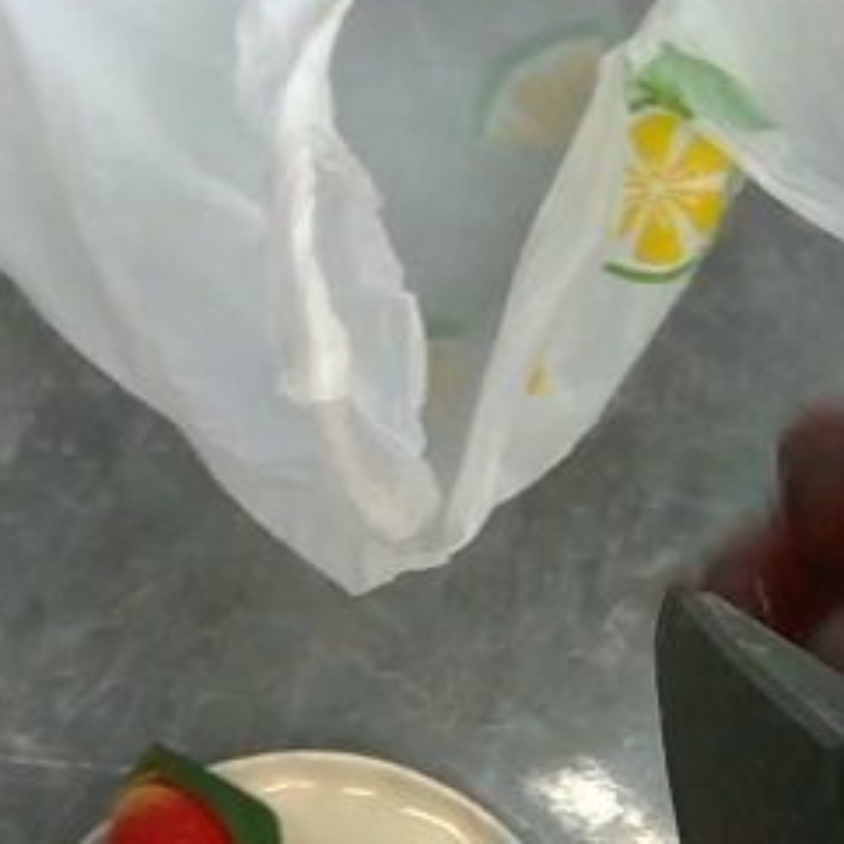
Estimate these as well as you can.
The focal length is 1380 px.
[request] how big is the citrus slice at pixel [677, 173] lengthwise
(Unit: cm) Format: JSON
[reply] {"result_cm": 5.4}
